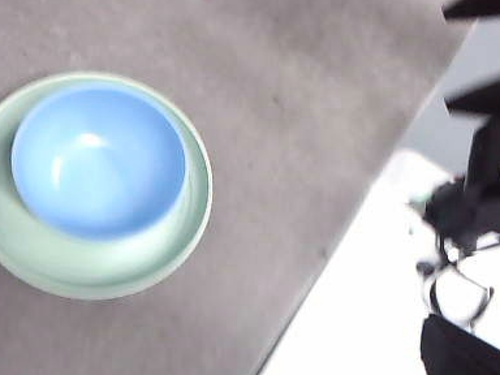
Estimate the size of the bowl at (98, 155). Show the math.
True span ~ 13.7 cm
Edge pixels: (18, 190), (178, 134)
Span in the image = sqrt((178 - 18)**2 + (190 - 134)**2) = 170 px
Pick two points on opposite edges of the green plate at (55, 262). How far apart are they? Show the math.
True span ~ 20.0 cm
Edge pixels: (88, 73), (88, 298)
Span in the image = 298 - 73 = 225 px
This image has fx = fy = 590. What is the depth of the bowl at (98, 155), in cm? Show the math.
Depth = focal length * true span / span in the image = 590 * 13.7 / 170 = 47.5 cm
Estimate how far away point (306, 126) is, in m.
0.58
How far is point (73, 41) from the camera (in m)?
0.56
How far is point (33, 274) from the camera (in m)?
0.46
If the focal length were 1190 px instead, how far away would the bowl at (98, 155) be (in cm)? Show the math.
Depth = focal length * true span / span in the image = 1190 * 13.7 / 170 = 95.9 cm
